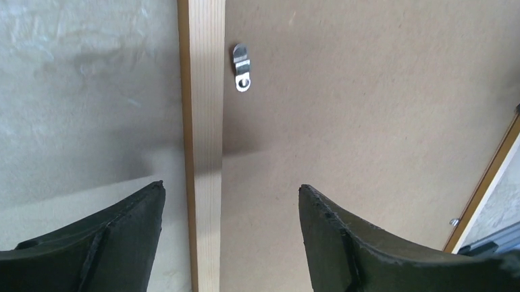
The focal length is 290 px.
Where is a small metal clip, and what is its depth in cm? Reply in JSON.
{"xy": [242, 61], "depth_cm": 14.2}
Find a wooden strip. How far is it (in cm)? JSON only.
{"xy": [200, 127], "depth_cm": 14.6}
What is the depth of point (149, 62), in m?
0.132
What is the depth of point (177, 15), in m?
0.128
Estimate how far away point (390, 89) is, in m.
0.199
